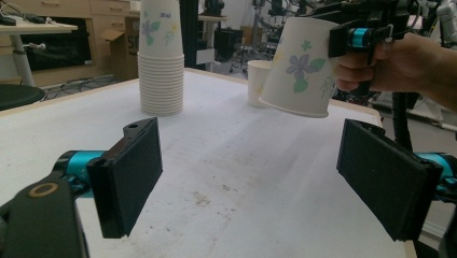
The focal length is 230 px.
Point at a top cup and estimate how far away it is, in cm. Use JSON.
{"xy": [161, 38], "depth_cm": 33.8}
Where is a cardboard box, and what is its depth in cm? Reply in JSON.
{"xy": [123, 40], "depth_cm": 239.3}
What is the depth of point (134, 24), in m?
2.354
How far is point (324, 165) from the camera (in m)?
0.302
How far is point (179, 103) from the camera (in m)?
0.399
